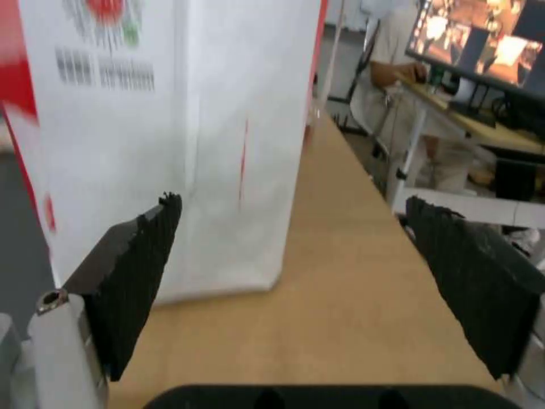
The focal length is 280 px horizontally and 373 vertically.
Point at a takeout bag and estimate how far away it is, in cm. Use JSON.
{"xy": [170, 142], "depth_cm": 20.7}
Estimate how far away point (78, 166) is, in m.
0.197
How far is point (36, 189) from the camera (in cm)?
19.8
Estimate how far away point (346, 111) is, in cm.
274.1
